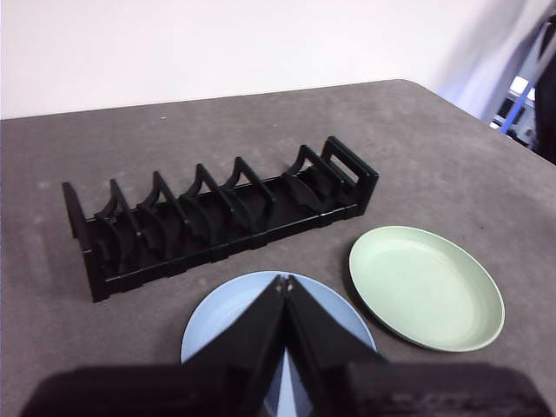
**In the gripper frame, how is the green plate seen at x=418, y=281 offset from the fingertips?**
right: 179 millimetres, down: 206 millimetres and forward: 349 millimetres

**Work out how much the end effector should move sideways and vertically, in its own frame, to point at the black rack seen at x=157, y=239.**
left: 156 millimetres and down: 133 millimetres

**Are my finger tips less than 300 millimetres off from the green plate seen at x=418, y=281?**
nope

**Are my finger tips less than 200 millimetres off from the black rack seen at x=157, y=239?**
nope

